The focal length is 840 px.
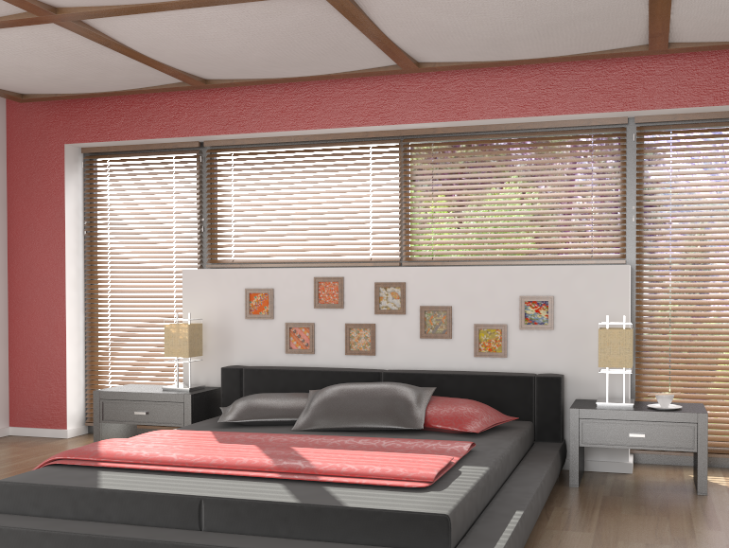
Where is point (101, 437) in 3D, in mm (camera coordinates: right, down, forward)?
(-1665, 1040, 5376)

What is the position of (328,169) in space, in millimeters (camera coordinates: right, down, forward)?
(-239, -696, 5680)

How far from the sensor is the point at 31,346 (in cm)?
620

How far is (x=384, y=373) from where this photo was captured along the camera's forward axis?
503 centimetres

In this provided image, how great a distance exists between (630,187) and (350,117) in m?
1.81

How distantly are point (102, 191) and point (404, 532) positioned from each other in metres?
4.26

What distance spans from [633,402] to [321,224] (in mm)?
2352

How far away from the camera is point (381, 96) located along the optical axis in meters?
5.37

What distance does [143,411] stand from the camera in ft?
17.3

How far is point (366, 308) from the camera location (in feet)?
17.3

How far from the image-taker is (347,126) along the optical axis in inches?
214

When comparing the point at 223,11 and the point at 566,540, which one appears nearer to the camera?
the point at 566,540

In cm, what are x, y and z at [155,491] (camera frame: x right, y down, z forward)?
(-77, 81, 312)

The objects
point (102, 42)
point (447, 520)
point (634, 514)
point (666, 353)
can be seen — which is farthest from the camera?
point (666, 353)

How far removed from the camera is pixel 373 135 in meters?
5.55

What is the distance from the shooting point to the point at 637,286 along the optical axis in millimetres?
4992

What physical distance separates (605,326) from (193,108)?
10.1ft

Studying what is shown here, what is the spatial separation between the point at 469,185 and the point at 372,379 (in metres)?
1.39

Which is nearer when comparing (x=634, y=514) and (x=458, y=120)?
(x=634, y=514)

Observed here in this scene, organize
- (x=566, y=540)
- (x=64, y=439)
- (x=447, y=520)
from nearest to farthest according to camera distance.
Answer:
(x=447, y=520)
(x=566, y=540)
(x=64, y=439)

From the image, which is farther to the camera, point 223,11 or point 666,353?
point 666,353

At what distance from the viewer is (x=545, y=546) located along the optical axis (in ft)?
11.1

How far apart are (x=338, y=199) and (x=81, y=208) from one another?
1.99 meters
